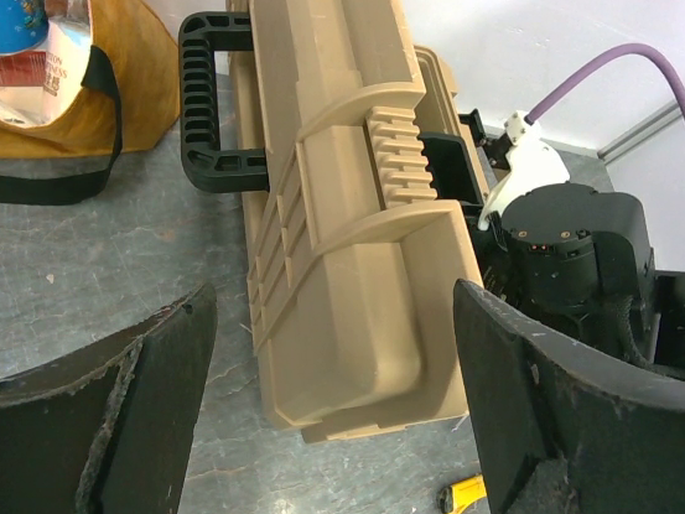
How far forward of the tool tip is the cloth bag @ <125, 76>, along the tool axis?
301 millimeters
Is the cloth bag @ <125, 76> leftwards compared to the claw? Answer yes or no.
Yes
